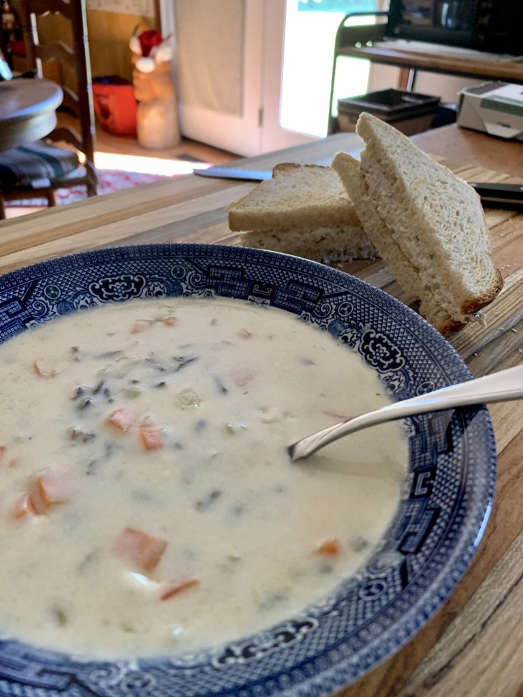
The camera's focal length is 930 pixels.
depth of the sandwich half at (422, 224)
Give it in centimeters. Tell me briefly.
Close to 52.7 cm.
